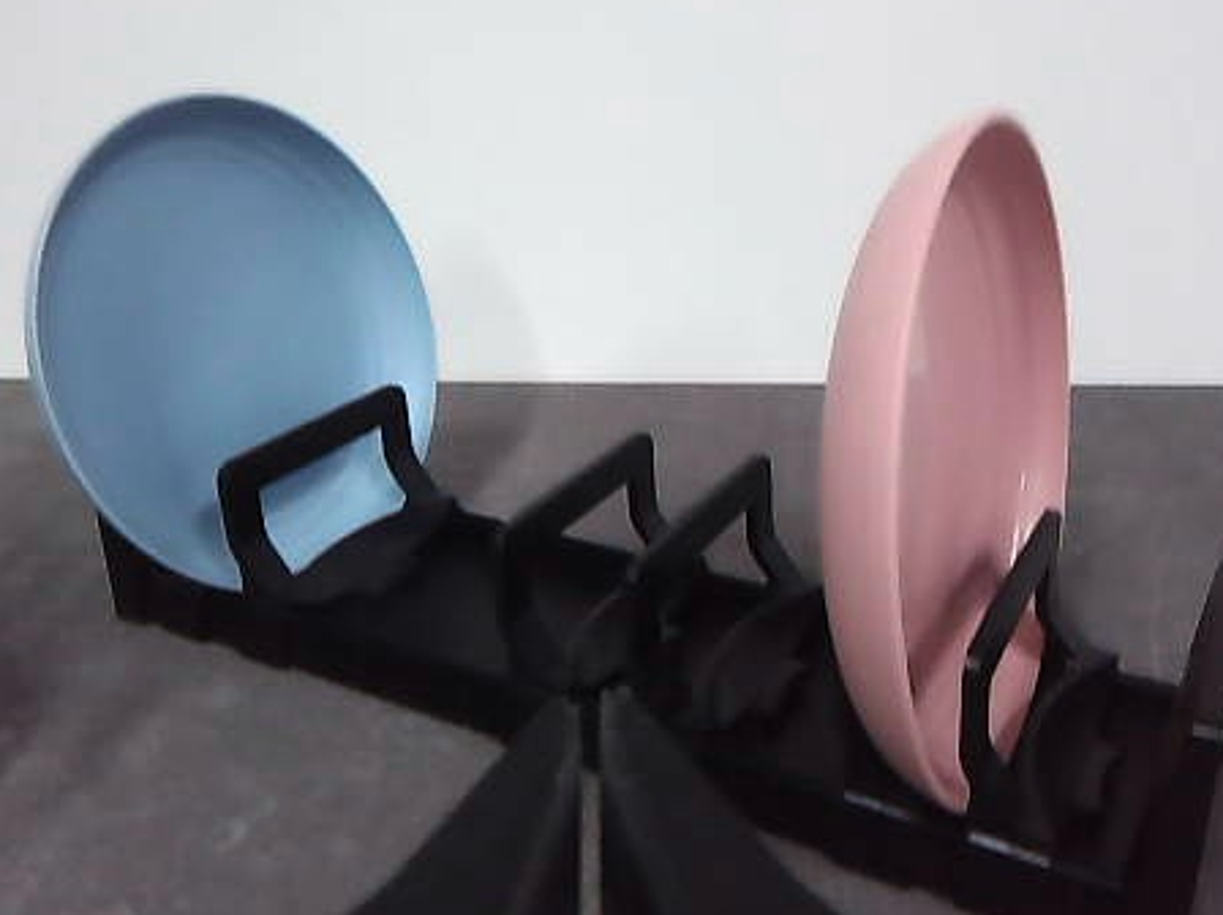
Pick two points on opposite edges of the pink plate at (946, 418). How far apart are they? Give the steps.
Actual size: about 17.5 cm
Edge pixels: (943, 137), (943, 804)
Size in pixels = 804 - 137 = 667 px
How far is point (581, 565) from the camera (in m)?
0.524
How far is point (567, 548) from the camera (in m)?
0.528
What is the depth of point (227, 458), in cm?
50.5
